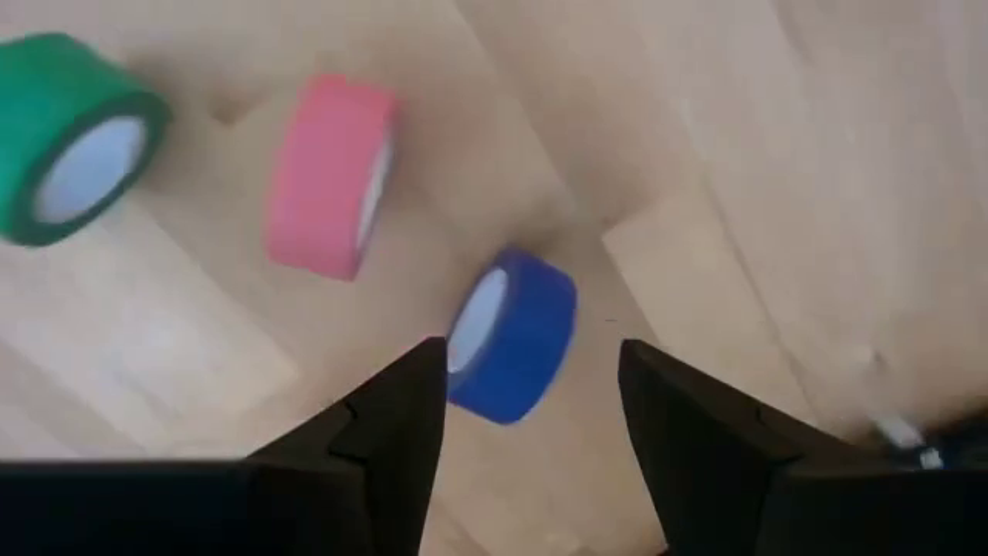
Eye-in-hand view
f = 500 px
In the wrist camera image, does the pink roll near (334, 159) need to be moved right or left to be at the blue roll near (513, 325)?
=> right
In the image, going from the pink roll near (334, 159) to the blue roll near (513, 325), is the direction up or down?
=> down
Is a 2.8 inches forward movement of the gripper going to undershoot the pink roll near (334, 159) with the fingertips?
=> no
